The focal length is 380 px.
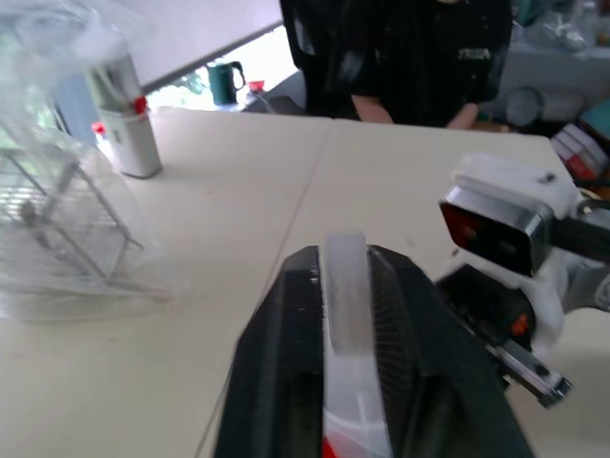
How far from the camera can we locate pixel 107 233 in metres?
0.363

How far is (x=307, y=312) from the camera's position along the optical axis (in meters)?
0.067

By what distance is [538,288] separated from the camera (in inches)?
7.12

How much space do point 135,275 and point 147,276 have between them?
1.1 centimetres

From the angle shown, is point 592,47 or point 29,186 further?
point 592,47

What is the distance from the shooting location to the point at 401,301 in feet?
0.234

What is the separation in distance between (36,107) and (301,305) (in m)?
0.325

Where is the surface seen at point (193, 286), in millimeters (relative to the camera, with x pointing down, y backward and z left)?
(59, -400, 116)

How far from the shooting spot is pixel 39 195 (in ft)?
0.935

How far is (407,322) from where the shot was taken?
0.067 meters

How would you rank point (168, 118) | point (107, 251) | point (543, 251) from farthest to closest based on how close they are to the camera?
point (168, 118) > point (107, 251) > point (543, 251)

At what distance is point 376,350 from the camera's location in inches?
3.18

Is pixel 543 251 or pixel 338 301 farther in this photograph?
pixel 543 251

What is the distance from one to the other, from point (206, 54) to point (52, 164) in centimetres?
112.5

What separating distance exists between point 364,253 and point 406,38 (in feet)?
3.088

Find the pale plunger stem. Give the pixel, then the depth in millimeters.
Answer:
(345, 297), 90 millimeters

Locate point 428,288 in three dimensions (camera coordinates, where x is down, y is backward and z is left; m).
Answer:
(0.012, -0.077, -0.025)

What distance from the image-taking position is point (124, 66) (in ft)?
1.612
